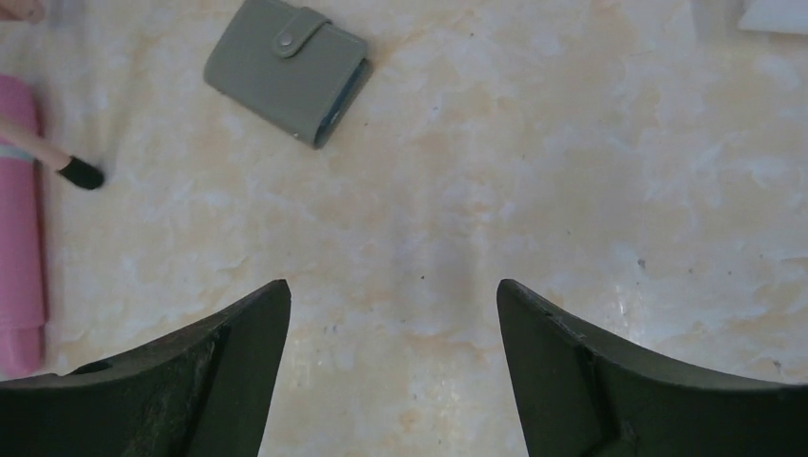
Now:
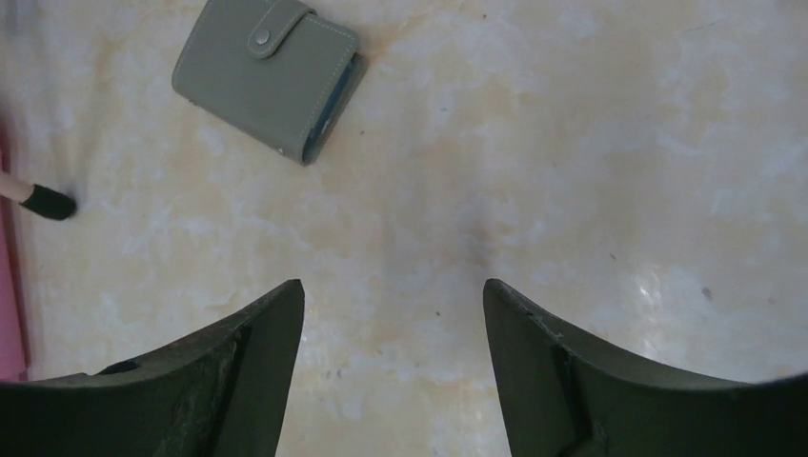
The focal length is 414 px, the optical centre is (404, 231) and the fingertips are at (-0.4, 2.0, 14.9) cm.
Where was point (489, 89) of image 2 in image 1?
[473, 93]
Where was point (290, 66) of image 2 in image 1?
[308, 65]
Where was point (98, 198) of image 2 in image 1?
[125, 172]
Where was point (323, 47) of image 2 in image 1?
[337, 51]
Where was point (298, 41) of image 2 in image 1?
[316, 45]
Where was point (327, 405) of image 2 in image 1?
[323, 356]
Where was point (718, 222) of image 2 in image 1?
[651, 206]
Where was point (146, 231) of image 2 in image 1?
[167, 203]
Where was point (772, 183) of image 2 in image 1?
[693, 177]
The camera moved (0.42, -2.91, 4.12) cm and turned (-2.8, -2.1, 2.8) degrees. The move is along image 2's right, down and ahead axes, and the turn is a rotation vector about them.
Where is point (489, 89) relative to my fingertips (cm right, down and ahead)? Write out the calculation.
In image 1: (473, 93)
Lens distortion: small
Without the rotation = (473, 93) rotated by (2.8, 2.1, -2.8) degrees = (483, 65)
Parallax in y = 65 - 89 = -24 px
Pixels from centre = 65 - 231 = -166 px
Depth = (focal length * move down - pixels from centre * move ahead) / parallax = (414 * (-2.91) - (-166) * 4.12) / (-24) = (-1204.74 - (-683.92)) / (-24) = -520.82 / (-24) = 21.7 cm
Right of the camera = (x - centre x) * depth / focal length = (489 - 404) * 21.7 / 414 = 4.5 cm
Down from the camera = (y - centre y) * depth / focal length = (89 - 231) * 21.7 / 414 = -7.4 cm
From the fingertips = (right, down, depth) - fingertips = (4.5, -7.4, 21.7) - (-0.4, 2.0, 14.9) = (4.9, -9.4, 6.8) cm
Between the fingers? no
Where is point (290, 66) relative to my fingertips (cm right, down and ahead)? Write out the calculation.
In image 1: (308, 65)
Lens distortion: small
Without the rotation = (308, 65) rotated by (2.8, 2.1, -2.8) degrees = (313, 47)
Parallax in x = 313 - 290 = 23 px
Pixels from centre = 313 - 404 = -91 px
Depth = (focal length * move right - pixels from centre * move ahead) / parallax = (414 * 0.42 - (-91) * 4.12) / 23 = (173.88 - (-374.92)) / 23 = 548.8 / 23 = 23.9 cm
Right of the camera = (x - centre x) * depth / focal length = (290 - 404) * 23.9 / 414 = -6.6 cm
Down from the camera = (y - centre y) * depth / focal length = (66 - 231) * 23.9 / 414 = -9.5 cm
From the fingertips = (right, down, depth) - fingertips = (-6.6, -9.5, 23.9) - (-0.4, 2.0, 14.9) = (-6.2, -11.5, 9.0) cm
Between the fingers? no
